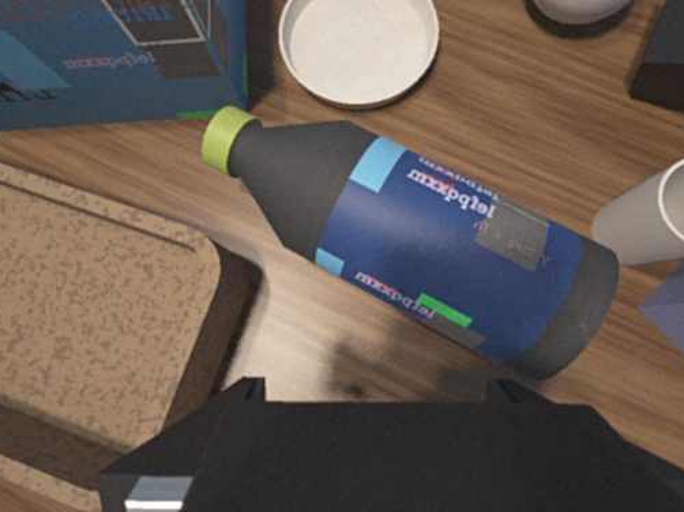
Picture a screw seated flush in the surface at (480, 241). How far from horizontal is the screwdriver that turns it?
89 degrees.
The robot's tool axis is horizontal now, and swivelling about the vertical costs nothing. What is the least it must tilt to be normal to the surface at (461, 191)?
57 degrees.
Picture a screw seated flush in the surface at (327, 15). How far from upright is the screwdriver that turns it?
0 degrees.
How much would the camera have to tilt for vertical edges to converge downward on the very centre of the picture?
11 degrees.
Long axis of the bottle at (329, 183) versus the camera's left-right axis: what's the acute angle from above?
29 degrees.
